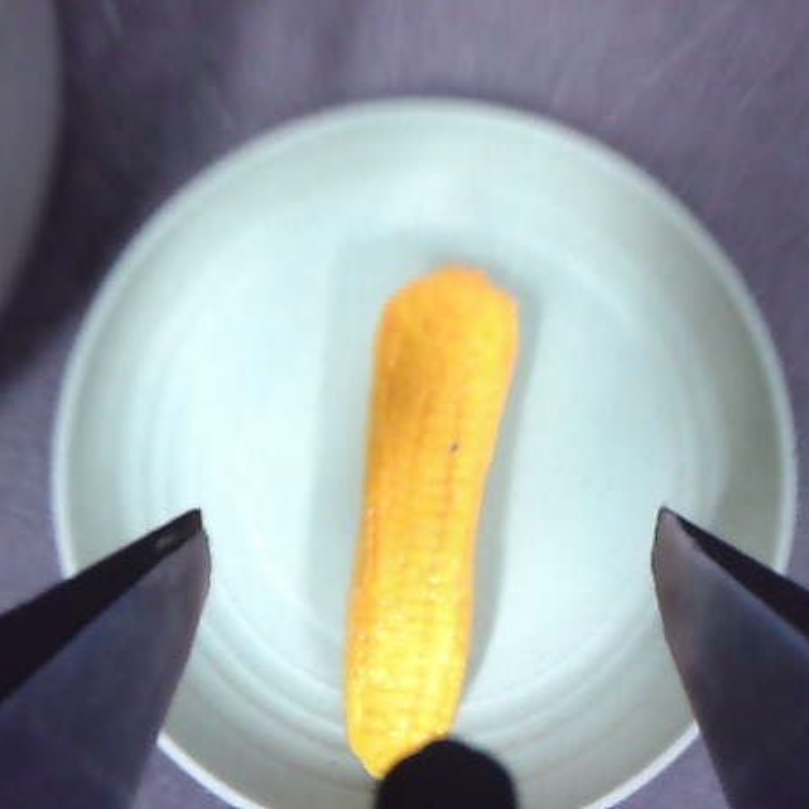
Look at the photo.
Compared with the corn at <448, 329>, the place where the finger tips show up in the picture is lower.
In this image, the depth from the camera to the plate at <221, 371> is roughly 24.2 centimetres.
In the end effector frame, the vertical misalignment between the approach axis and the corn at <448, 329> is 0.7 centimetres up.
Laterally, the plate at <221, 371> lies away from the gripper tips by 6.3 centimetres left.
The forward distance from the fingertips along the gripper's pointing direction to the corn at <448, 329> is 8.6 centimetres.
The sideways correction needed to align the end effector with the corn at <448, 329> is 0.4 centimetres right.
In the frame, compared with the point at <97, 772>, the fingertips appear higher.
